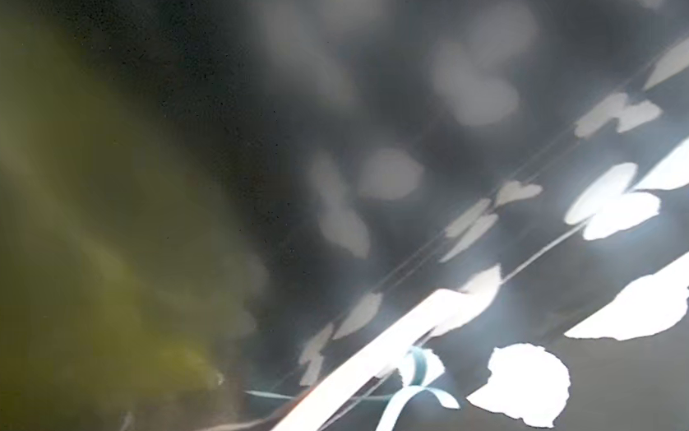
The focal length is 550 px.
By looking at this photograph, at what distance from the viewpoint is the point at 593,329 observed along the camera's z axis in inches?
17.87

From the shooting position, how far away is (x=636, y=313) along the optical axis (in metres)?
0.452

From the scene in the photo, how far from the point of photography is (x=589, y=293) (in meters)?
0.446

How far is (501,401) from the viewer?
0.482m

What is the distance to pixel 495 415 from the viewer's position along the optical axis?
491mm
